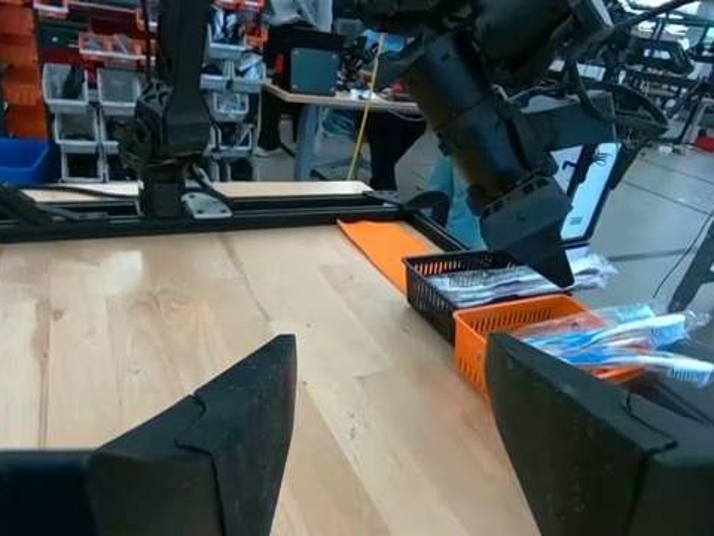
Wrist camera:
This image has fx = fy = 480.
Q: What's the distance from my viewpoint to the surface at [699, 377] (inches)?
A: The distance between the lens and the surface at [699, 377] is 15.2 inches.
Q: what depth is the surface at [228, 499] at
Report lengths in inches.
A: The surface at [228, 499] sits 2.4 inches from the camera.
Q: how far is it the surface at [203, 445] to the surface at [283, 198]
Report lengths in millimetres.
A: The direct distance between the surface at [203, 445] and the surface at [283, 198] works out to 690 millimetres.
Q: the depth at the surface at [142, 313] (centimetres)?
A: The z-distance from the camera to the surface at [142, 313] is 45.0 centimetres.
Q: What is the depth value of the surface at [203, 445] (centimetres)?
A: The surface at [203, 445] sits 5.8 centimetres from the camera.
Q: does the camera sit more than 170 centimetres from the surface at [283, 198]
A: no
